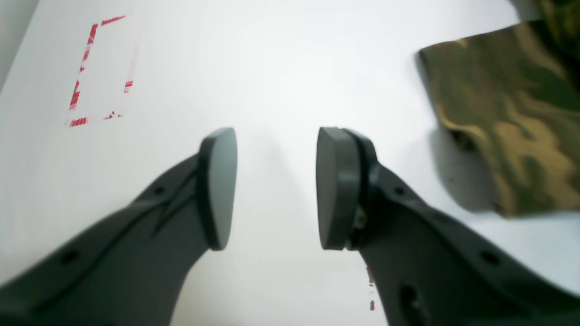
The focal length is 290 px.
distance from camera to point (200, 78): 11 in.
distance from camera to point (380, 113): 8 in.
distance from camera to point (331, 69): 9 in.
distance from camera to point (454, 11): 9 in.
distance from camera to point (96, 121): 12 in.
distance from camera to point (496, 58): 8 in.
